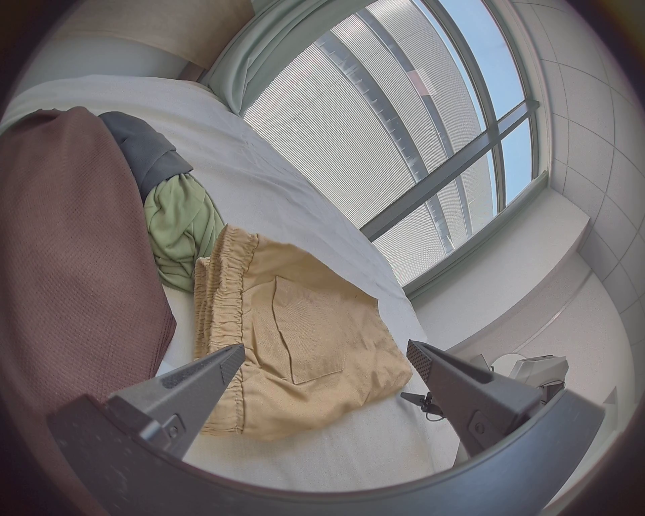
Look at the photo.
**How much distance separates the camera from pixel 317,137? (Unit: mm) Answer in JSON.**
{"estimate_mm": 954}

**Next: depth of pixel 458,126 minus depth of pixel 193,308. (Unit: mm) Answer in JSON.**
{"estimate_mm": 830}

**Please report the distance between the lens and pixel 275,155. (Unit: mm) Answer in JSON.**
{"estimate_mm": 780}

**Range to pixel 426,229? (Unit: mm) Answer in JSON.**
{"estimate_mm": 1516}

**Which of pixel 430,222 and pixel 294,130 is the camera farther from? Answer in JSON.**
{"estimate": "pixel 430,222"}

